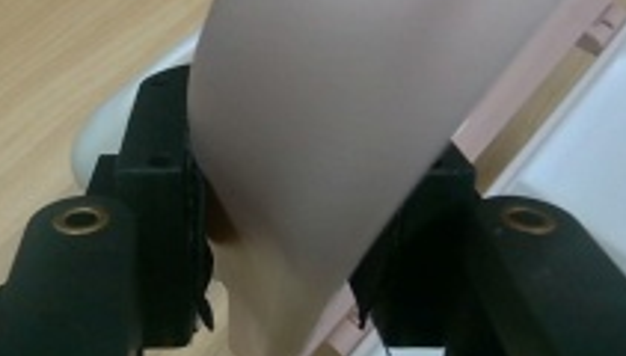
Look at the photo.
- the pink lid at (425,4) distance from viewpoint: 2.5 inches.
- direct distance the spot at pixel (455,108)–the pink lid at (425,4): 0.4 inches.
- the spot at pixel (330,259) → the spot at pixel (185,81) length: 2.1 inches.
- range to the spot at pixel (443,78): 2.6 inches.
